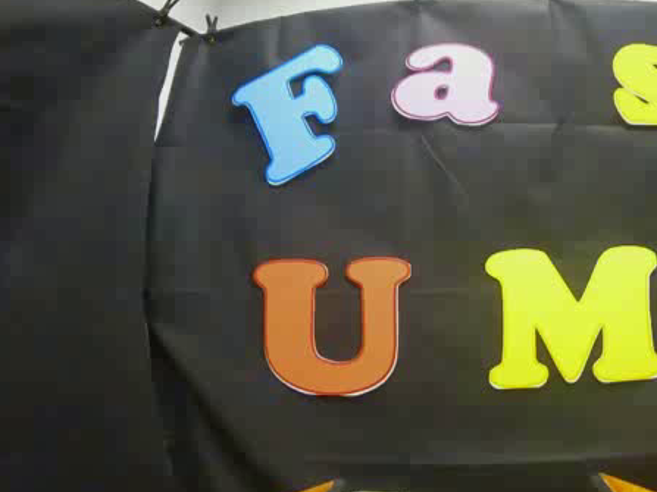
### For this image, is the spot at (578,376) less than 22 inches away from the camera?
Nope

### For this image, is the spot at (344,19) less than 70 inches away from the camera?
Yep

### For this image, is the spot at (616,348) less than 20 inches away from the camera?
Nope

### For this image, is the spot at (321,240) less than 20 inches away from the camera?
Nope

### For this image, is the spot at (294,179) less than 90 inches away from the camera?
Yep

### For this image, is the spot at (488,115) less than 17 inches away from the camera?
Nope

